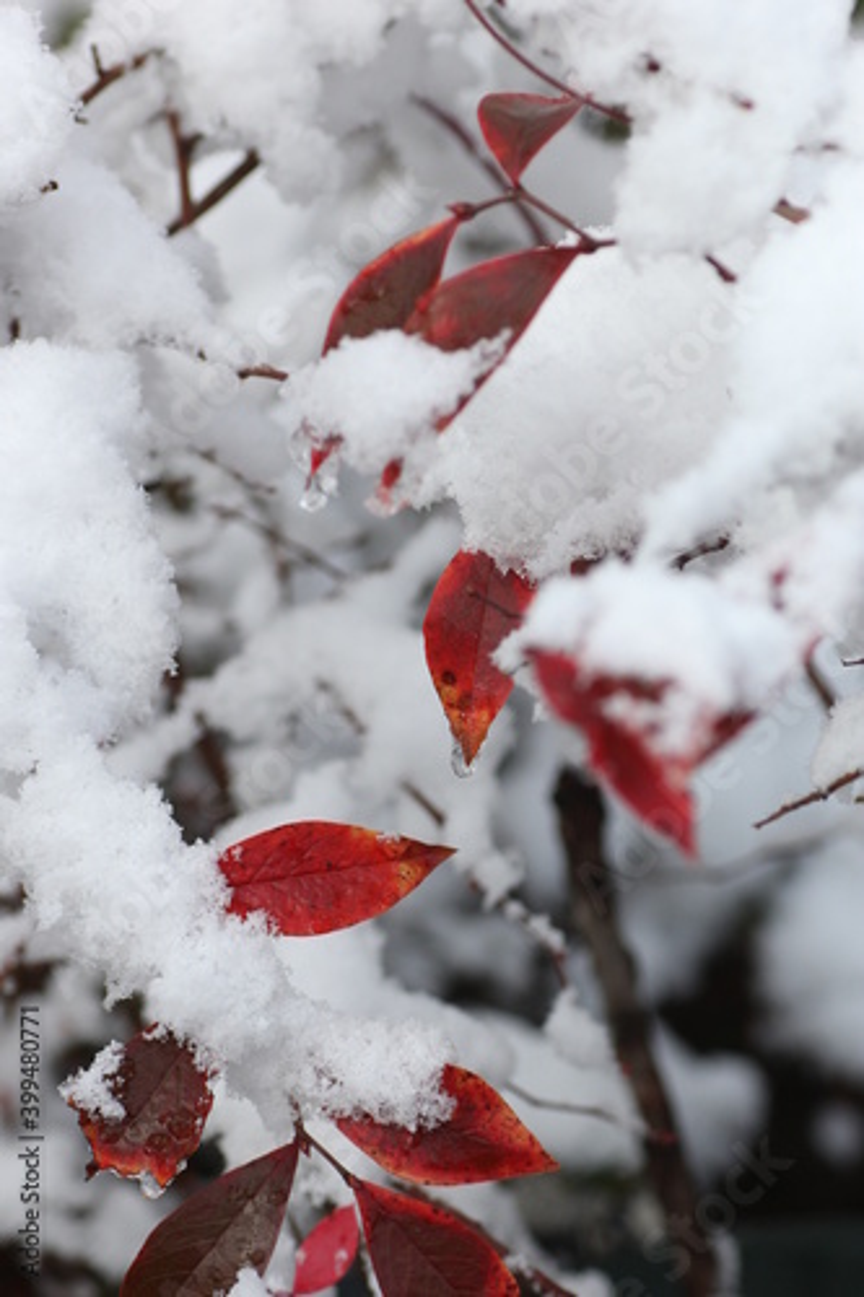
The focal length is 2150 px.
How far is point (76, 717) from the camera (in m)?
0.302
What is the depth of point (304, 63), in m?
0.385
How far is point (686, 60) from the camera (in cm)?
25.8
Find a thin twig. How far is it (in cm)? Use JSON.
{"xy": [590, 1114], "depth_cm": 43.5}
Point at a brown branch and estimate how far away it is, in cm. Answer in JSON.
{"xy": [481, 162], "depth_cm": 44.7}
